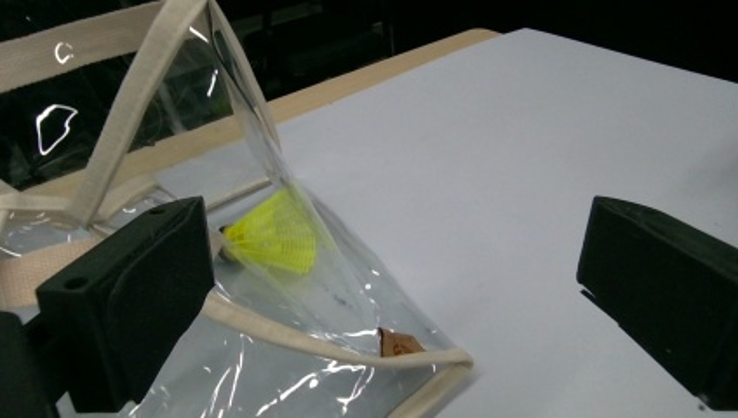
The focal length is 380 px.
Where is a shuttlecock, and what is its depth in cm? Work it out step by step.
Position in the image: (274, 235)
Endpoints: (251, 212), (297, 275)
Apparent span = sqrt((297 - 251)^2 + (275 - 212)^2) = 78 px
Real span: about 5.7 cm
Depth = focal length * real span / apparent span = 380 * 5.7 / 78 = 27.8 cm
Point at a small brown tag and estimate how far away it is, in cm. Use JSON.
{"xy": [395, 343], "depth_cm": 21.0}
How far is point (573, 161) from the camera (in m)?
0.37
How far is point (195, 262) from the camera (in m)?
0.08
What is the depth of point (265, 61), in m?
1.20
